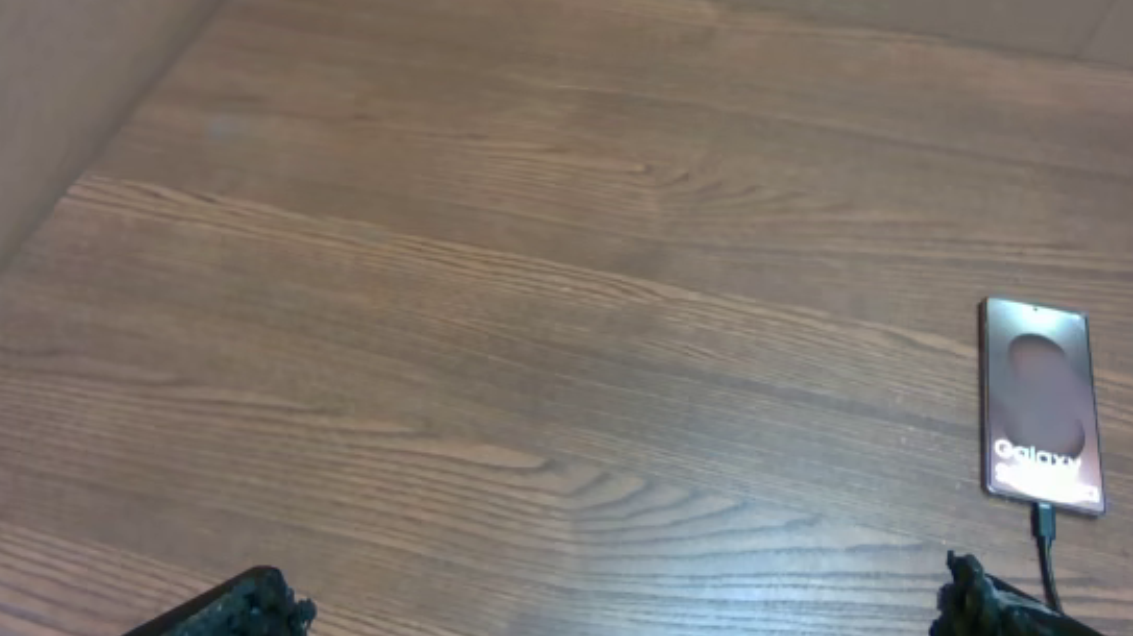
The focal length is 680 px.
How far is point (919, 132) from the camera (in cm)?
62.7
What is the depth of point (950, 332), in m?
0.519
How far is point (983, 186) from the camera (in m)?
0.596
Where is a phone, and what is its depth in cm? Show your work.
Location: (1042, 420)
Endpoints: (984, 406), (1094, 404)
Apparent size = sqrt((1094 - 984)**2 + (406 - 404)**2) = 110 px
Physical size ~ 8.2 cm
Distance from the camera = focal length * physical size / apparent size = 680 * 8.2 / 110 = 50.7 cm
